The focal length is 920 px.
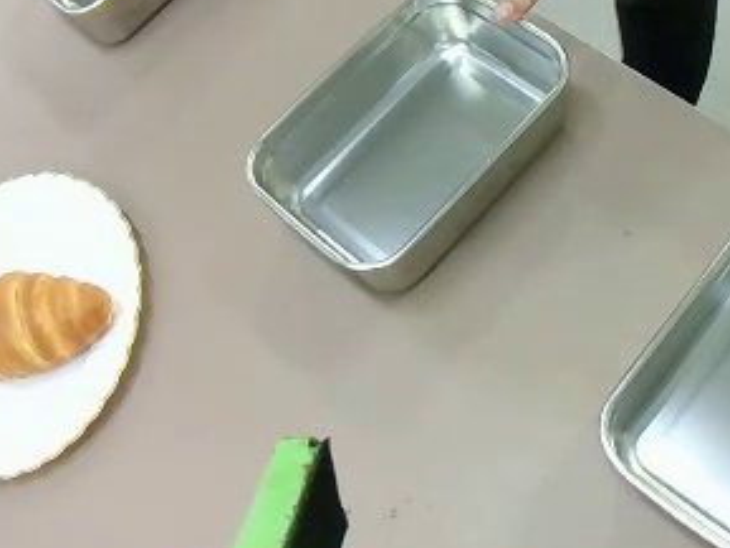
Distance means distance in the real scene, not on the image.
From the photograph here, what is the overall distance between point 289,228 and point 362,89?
3.97 inches

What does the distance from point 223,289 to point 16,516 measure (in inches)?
8.16

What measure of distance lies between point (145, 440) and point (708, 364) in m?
0.339

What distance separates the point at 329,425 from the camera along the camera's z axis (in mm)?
523

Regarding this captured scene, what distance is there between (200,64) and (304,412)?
286 millimetres

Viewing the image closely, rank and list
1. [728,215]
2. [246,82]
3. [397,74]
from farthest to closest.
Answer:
1. [246,82]
2. [397,74]
3. [728,215]

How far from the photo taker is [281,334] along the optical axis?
55.6 cm

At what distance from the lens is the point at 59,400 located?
0.576 m

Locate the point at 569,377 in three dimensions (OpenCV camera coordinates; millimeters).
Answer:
(112, 58, 493)

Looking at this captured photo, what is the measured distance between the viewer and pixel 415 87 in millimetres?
598

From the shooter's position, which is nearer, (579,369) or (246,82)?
(579,369)

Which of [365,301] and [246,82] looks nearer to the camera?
[365,301]

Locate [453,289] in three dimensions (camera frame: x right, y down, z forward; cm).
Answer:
(5.2, 0.9, 53.5)

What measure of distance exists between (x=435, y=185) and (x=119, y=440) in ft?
0.842

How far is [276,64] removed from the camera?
25.36 inches

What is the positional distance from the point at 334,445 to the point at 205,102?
0.900 ft

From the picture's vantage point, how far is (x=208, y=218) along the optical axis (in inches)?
23.89

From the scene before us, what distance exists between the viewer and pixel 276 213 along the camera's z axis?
0.592 metres

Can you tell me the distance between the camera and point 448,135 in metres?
0.578

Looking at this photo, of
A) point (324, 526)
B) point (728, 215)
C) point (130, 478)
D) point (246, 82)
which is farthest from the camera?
point (246, 82)

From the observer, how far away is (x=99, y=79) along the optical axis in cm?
69.2

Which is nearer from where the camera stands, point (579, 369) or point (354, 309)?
point (579, 369)

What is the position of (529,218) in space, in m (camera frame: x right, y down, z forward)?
(0.098, -0.033, 0.538)
